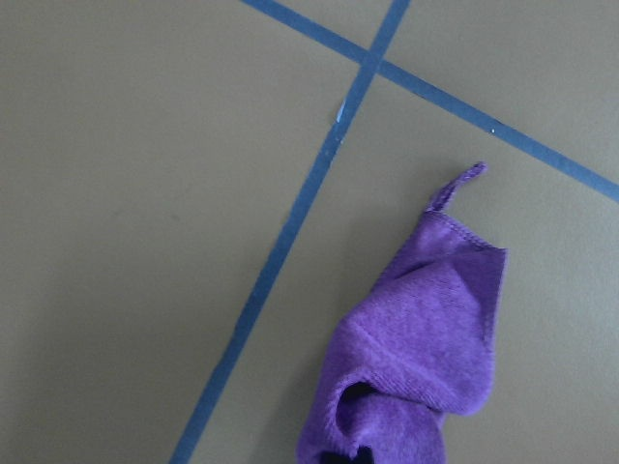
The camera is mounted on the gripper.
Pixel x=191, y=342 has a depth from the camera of 25.8 cm.
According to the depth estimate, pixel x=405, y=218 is 27.5 cm from the camera.
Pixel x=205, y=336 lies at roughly 25.9 cm from the camera.
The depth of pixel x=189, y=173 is 26.1 cm.
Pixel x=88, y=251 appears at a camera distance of 25.3 cm.
